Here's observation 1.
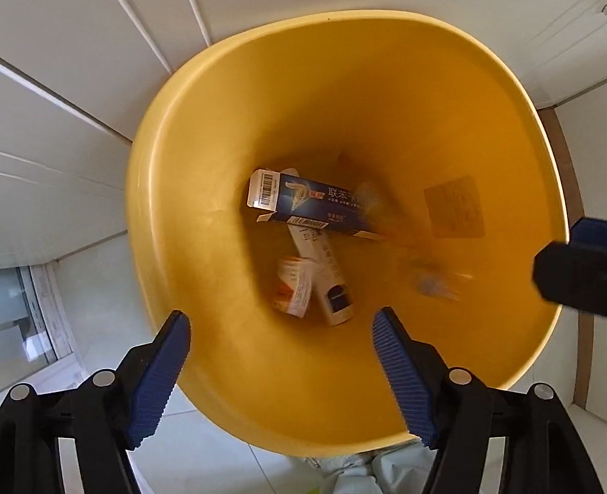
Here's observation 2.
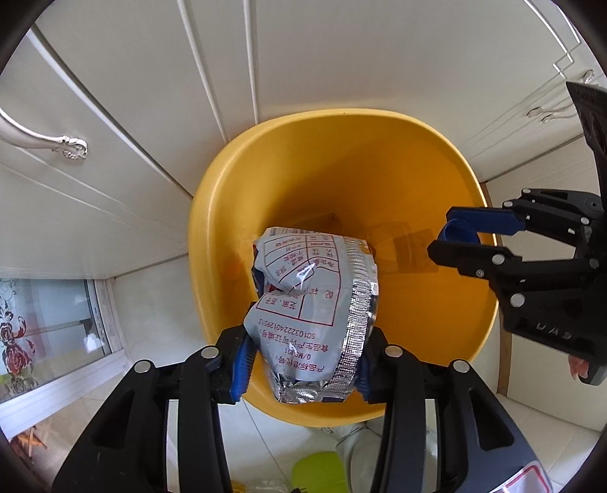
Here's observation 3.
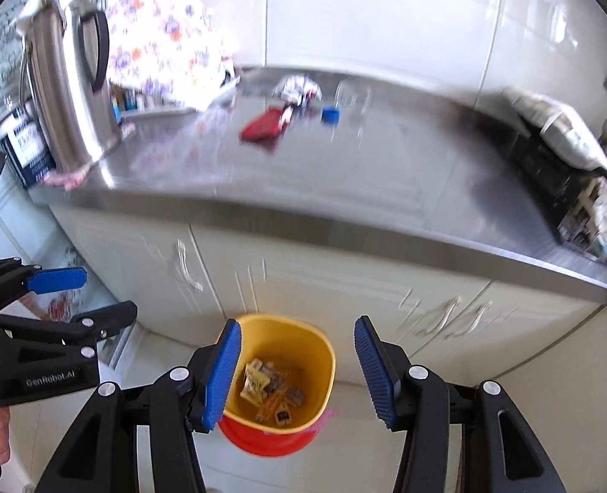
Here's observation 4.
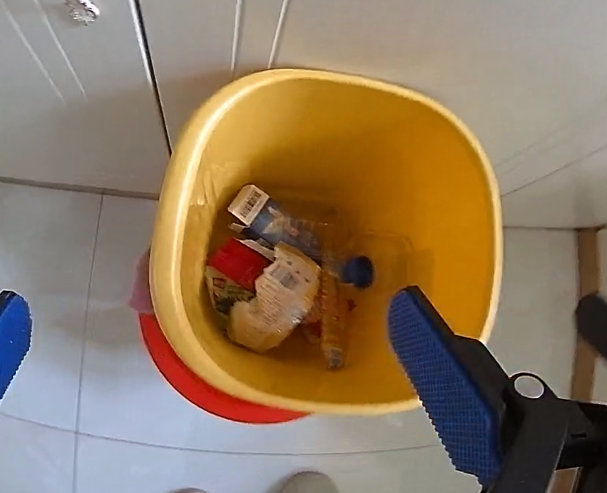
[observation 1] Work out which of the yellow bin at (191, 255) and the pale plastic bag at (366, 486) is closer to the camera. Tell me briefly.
The yellow bin sits closer.
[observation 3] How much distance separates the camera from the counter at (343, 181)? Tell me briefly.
Maybe 29.7 cm.
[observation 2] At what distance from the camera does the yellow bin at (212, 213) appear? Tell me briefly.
It's about 13.0 cm away.
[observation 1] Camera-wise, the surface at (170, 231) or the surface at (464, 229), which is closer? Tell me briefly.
Closer: the surface at (170, 231)
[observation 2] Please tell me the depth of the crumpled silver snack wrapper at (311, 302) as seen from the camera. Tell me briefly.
Somewhere near 8.1 cm.
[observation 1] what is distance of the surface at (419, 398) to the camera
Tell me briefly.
Close to 7.2 cm.
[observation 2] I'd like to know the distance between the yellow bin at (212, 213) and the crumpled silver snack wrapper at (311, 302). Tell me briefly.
8.5 cm
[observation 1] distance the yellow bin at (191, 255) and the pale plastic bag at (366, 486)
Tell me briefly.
Somewhere around 61.4 cm.
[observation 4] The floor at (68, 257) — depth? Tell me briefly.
The depth is 68.0 cm.
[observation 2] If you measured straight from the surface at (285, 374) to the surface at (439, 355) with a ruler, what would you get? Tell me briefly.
That's roughly 15.8 cm.
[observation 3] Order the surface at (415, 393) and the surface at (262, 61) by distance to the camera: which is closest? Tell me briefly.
the surface at (415, 393)
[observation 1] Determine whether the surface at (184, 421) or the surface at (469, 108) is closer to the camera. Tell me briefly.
The surface at (469, 108).
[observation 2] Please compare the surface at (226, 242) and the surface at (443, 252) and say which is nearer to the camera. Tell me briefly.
The surface at (443, 252) is nearer the lens.
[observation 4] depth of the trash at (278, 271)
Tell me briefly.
Roughly 40.6 cm from the viewpoint.
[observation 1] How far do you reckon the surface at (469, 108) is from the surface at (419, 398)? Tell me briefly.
About 18.3 cm, straight-line.
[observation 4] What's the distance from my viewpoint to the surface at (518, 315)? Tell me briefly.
85.3 cm or so.
